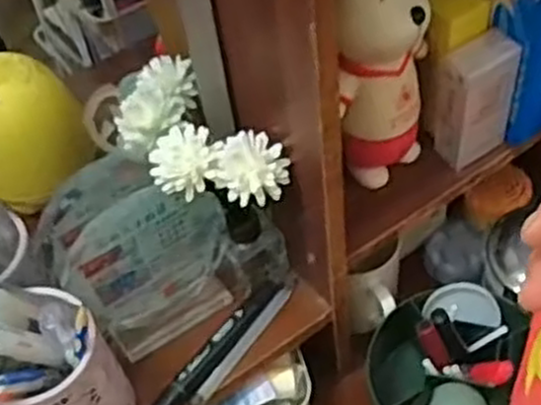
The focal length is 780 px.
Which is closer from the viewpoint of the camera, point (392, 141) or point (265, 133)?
point (265, 133)

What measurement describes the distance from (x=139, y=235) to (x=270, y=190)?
0.097 meters

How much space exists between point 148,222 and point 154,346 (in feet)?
0.390

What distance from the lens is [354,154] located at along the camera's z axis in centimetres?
59.0

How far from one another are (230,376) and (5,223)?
0.188m

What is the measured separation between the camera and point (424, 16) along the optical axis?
0.500 meters

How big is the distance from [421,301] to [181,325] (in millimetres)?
194

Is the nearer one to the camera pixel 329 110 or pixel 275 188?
pixel 329 110

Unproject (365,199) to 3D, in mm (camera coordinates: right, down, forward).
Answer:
(74, -2, 603)

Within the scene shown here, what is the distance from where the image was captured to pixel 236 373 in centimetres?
58.0

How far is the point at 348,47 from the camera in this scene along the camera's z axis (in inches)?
20.65

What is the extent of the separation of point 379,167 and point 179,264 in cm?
16.9

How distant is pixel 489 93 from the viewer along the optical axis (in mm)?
570

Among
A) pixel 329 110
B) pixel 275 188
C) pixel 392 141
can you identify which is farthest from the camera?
pixel 392 141

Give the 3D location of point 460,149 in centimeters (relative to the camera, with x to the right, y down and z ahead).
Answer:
(14.7, -4.1, 59.9)

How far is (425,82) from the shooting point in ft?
1.991

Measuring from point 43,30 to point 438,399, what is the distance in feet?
4.493

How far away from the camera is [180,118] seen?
0.538 meters

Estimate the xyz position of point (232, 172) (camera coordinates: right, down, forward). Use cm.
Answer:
(-2.3, -1.8, 50.6)

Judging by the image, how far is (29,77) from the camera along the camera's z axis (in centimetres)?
78.2

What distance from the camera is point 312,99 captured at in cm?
44.5

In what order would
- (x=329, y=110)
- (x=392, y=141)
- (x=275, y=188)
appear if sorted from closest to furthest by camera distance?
(x=329, y=110), (x=275, y=188), (x=392, y=141)
